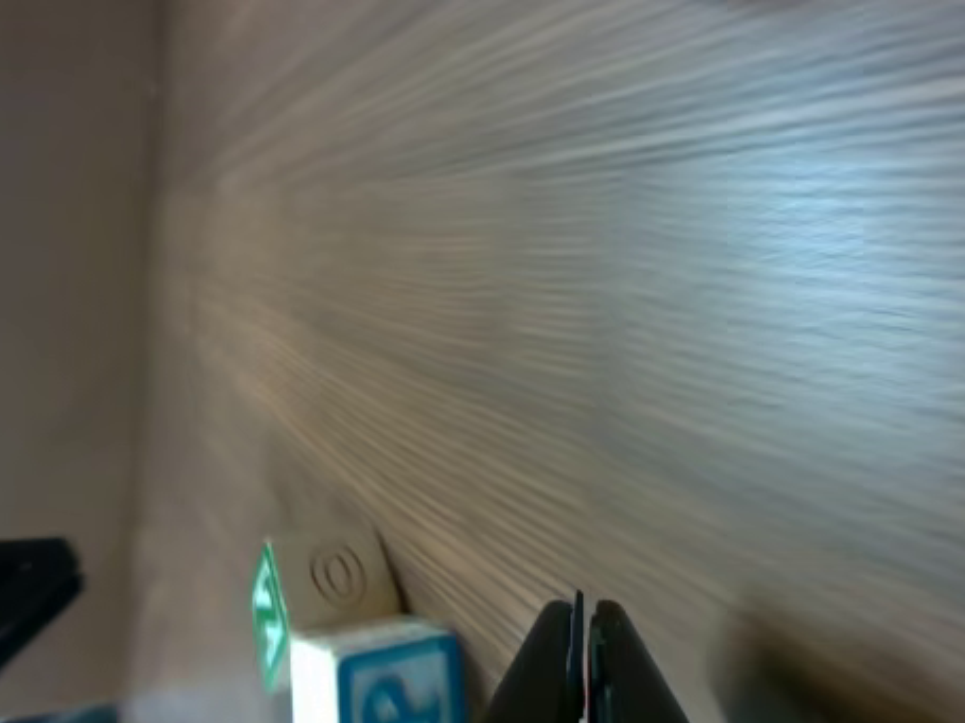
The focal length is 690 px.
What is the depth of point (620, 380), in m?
0.118
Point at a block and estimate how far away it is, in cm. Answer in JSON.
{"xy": [376, 685], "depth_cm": 14.3}
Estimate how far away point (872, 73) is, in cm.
8.3
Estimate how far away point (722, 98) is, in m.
0.102
